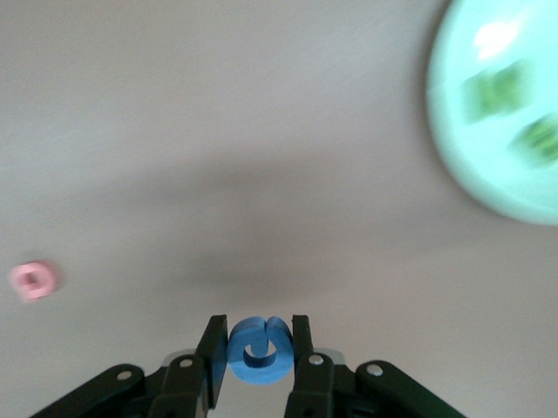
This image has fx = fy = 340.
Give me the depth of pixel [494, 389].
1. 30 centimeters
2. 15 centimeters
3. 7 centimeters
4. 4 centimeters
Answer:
1
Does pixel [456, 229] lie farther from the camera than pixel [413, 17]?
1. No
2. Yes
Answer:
2
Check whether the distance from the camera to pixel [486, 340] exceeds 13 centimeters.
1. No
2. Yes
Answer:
2
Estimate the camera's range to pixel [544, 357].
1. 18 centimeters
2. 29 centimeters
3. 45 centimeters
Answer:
2
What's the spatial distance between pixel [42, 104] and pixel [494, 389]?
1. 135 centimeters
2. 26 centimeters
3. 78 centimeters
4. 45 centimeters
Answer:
4
